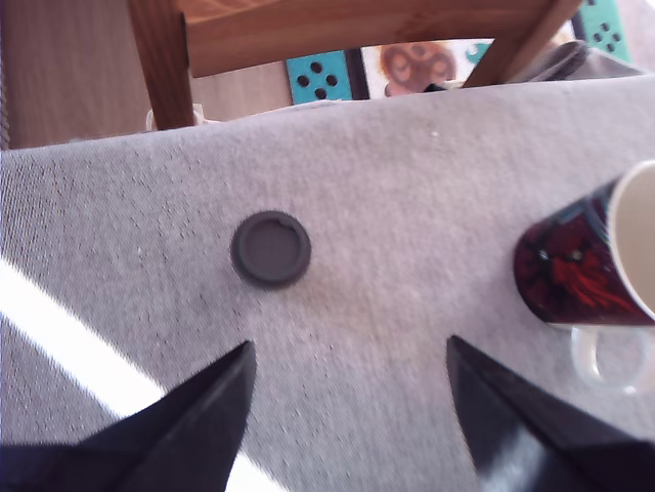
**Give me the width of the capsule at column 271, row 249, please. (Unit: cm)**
3.4 centimeters

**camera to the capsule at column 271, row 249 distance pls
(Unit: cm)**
19.8 centimeters

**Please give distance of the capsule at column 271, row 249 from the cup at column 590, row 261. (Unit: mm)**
144 millimeters

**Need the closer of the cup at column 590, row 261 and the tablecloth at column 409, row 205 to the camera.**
The cup

